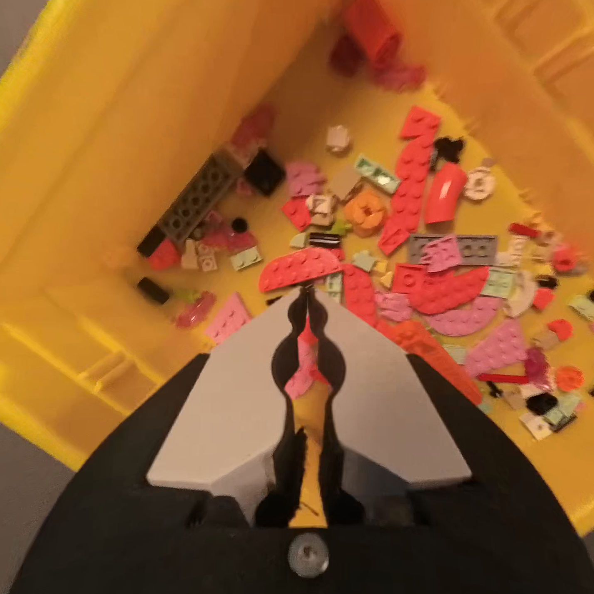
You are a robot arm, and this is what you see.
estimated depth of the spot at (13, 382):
110 mm
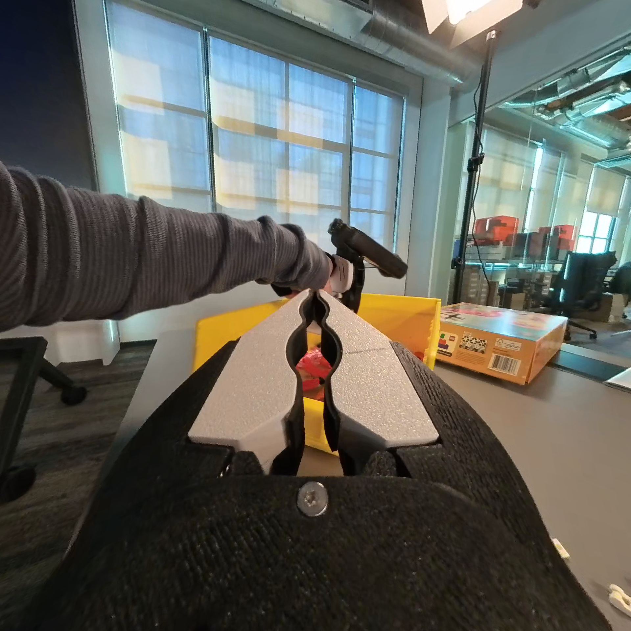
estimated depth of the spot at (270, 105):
2655 mm
